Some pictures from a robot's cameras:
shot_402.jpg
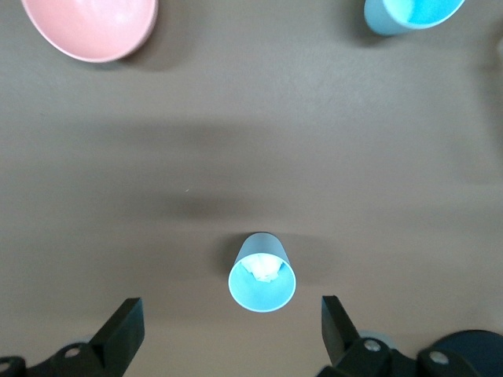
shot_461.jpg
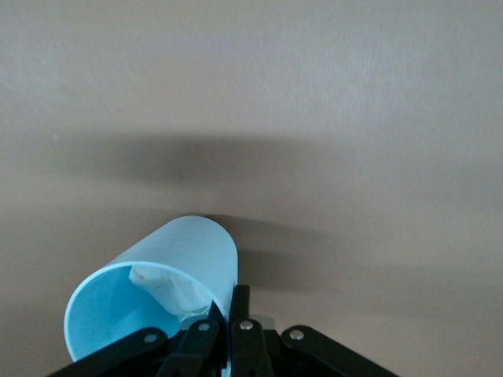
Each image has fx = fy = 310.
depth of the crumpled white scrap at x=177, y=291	19 cm
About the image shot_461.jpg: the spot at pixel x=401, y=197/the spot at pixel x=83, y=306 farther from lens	the spot at pixel x=401, y=197
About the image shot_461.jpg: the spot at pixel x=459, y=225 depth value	19 cm
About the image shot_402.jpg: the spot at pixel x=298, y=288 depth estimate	44 cm
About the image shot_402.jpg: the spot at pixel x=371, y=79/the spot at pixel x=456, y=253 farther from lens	the spot at pixel x=456, y=253
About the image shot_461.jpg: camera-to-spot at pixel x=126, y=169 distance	20 cm
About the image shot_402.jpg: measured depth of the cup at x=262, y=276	40 cm
